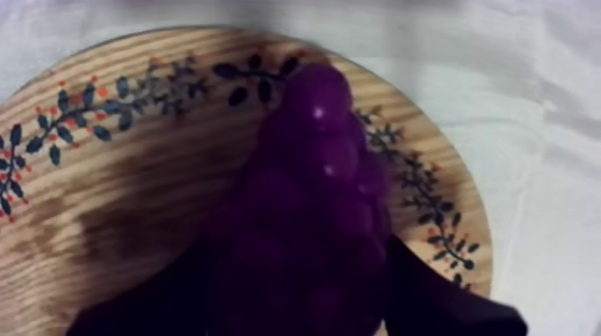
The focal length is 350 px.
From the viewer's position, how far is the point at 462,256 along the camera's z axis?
0.156 m

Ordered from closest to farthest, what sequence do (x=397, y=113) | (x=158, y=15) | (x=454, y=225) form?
(x=158, y=15) → (x=397, y=113) → (x=454, y=225)

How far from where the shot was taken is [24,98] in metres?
0.094

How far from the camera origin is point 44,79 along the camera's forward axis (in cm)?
9.4

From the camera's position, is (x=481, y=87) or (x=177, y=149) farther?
(x=481, y=87)

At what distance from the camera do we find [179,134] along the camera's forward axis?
0.375 ft

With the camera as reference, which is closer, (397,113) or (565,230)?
(397,113)

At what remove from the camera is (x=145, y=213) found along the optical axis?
4.77 inches

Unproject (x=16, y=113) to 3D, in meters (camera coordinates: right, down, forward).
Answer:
(-0.110, -0.021, 0.094)

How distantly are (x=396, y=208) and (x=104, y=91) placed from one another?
12.1 cm

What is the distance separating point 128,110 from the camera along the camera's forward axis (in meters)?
0.107

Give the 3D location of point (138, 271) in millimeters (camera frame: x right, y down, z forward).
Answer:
(-72, 43, 128)

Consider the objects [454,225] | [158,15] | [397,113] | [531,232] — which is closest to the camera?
[158,15]

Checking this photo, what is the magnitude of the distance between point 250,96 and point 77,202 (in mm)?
80

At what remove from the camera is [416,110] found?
5.07 inches

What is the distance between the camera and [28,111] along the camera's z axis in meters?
0.096

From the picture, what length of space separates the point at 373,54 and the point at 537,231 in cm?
14.7

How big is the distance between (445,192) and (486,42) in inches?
2.76

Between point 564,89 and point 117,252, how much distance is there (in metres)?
0.235

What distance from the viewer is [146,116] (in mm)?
109

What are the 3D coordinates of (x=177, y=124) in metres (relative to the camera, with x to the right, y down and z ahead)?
(-0.046, -0.015, 0.113)

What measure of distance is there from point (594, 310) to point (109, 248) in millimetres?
394
